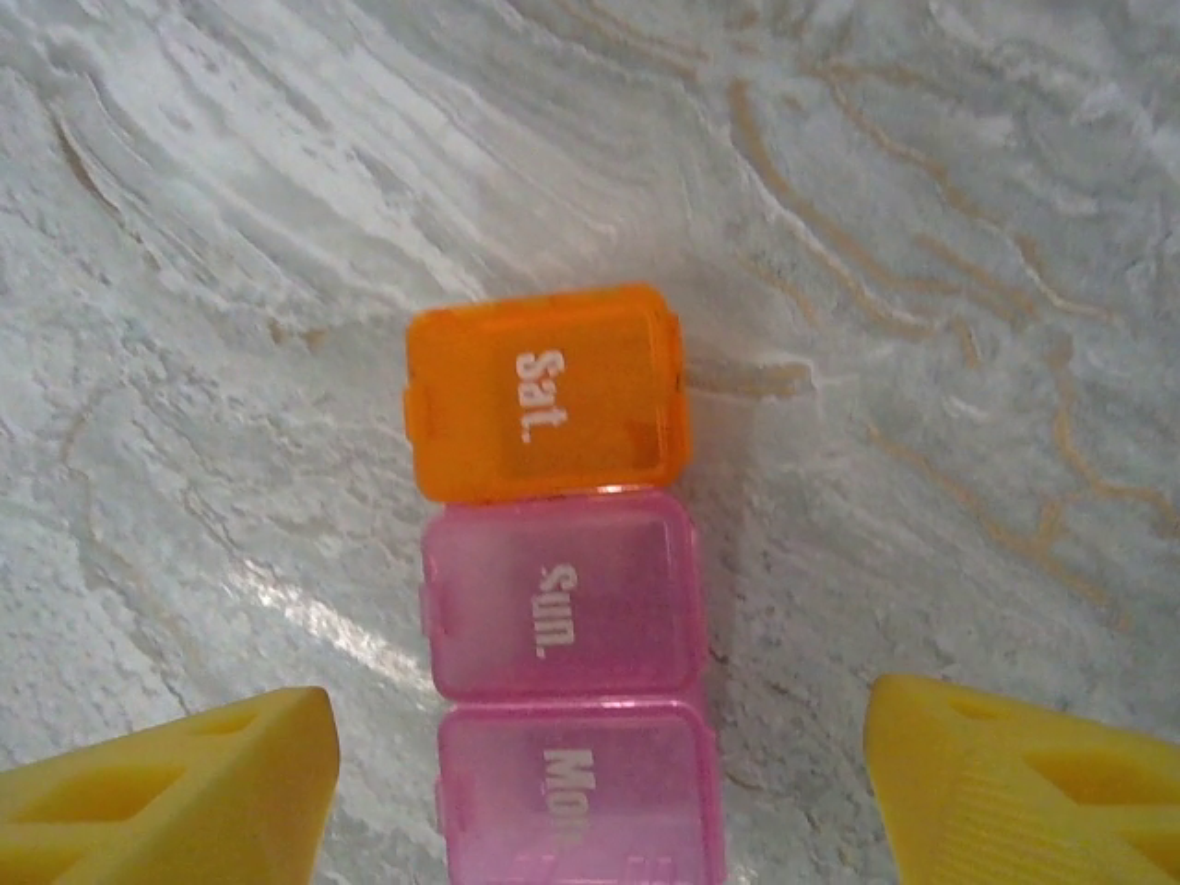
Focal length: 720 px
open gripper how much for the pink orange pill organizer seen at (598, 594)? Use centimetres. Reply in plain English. Somewhere near 2.6 centimetres.
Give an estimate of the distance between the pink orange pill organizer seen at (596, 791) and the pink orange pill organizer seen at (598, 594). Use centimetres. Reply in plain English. Approximately 2.5 centimetres.
